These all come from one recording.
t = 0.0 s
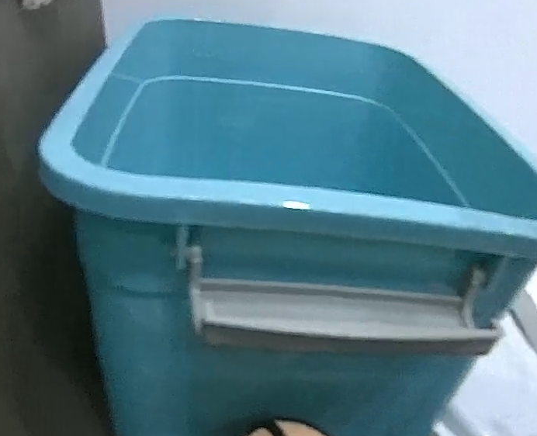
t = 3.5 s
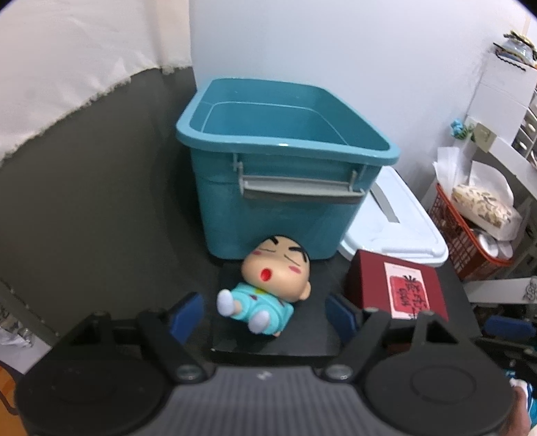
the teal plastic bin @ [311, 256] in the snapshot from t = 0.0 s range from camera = 0.176 m
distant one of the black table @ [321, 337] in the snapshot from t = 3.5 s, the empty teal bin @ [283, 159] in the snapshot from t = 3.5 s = The black table
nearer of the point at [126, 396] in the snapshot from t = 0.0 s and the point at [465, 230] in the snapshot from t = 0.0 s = The point at [465, 230] in the snapshot from t = 0.0 s
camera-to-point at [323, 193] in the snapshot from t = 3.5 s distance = 0.174 m
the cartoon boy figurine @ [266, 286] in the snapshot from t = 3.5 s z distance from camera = 0.201 m
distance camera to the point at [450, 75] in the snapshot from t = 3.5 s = 0.376 m
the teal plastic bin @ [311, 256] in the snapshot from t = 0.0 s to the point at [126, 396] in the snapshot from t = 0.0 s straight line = 0.100 m
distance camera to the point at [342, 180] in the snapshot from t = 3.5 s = 0.206 m
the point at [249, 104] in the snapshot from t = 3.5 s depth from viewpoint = 0.397 m
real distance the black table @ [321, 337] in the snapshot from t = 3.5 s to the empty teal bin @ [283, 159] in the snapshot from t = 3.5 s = 0.168 m
